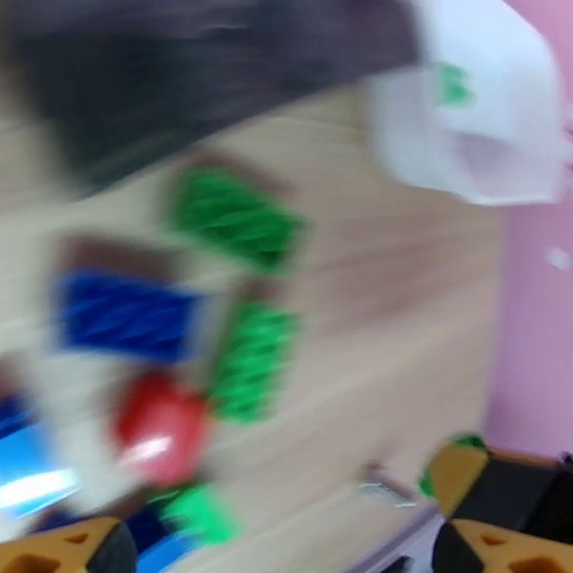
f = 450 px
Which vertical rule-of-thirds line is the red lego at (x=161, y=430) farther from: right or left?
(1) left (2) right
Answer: 2
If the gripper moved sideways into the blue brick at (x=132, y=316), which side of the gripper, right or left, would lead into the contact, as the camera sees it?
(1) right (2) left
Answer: 2
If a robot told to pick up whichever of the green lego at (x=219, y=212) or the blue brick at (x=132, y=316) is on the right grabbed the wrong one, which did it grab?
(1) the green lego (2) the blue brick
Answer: 2
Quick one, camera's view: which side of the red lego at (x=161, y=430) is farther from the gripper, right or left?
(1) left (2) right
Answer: 1
